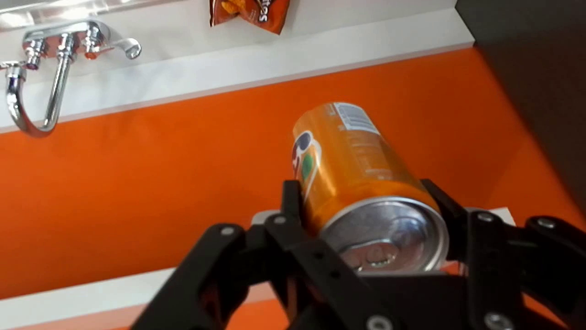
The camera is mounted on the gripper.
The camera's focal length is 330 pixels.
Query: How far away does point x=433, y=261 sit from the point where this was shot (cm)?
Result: Roughly 14.0 cm
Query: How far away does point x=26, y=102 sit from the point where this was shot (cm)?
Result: Roughly 67.1 cm
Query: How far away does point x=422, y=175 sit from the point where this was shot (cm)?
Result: Roughly 56.4 cm
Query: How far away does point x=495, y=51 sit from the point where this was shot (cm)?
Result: Roughly 62.6 cm
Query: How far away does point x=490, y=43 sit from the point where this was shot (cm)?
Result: Roughly 63.3 cm
